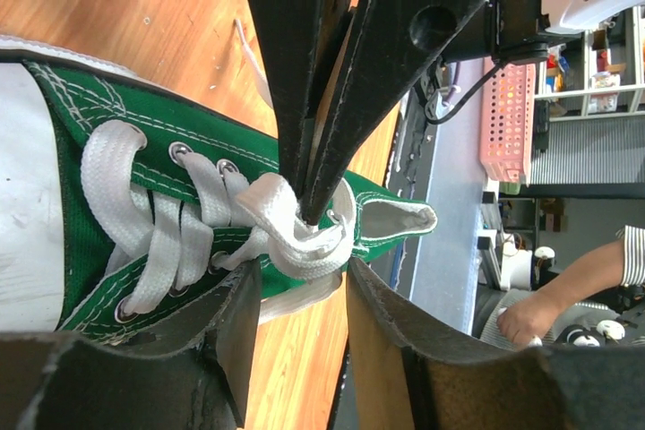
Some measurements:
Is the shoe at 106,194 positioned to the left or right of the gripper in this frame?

Left

